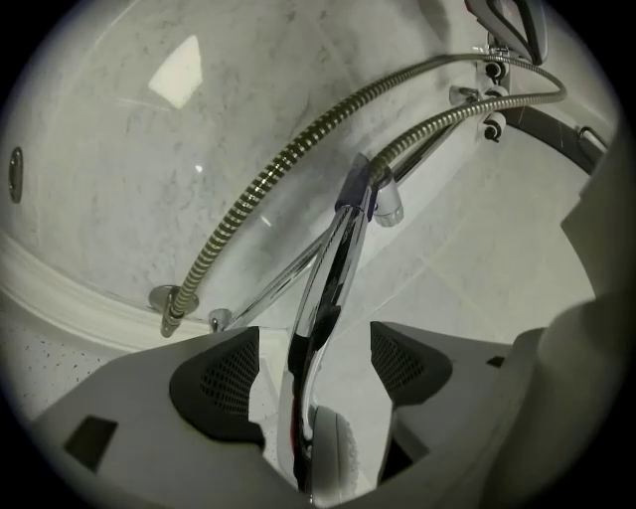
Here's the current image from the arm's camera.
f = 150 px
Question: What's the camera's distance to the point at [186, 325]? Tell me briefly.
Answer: The distance from the camera to the point at [186, 325] is 199 millimeters.

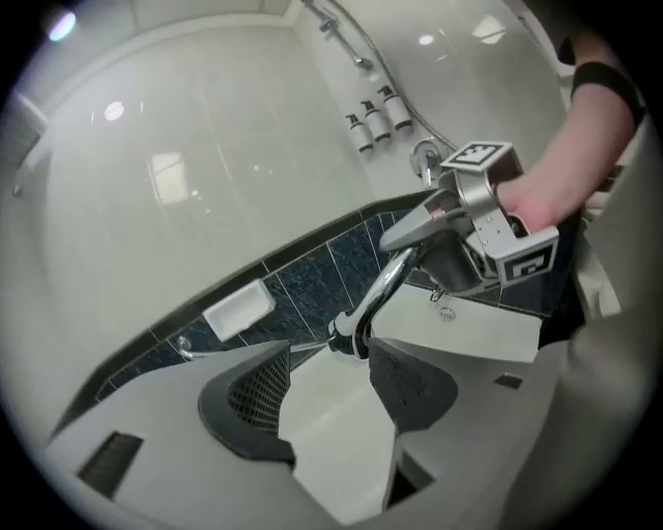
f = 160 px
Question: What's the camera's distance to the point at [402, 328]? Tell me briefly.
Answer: The distance from the camera to the point at [402, 328] is 638 millimeters.

